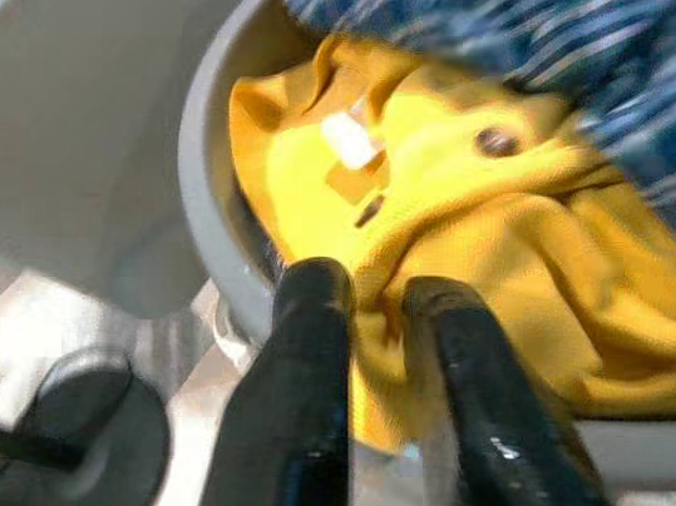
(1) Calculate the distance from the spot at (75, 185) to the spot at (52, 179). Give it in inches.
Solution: About 0.5 in apart.
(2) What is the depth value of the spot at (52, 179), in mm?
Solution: It's roughly 278 mm from the lens.
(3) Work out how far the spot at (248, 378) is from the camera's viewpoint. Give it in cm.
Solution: That's 6.6 cm.
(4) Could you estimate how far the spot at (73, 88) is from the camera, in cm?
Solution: About 27.1 cm from the camera.
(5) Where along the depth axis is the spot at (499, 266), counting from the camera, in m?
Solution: 0.118 m, roughly.
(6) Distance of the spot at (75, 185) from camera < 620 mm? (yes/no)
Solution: Yes.
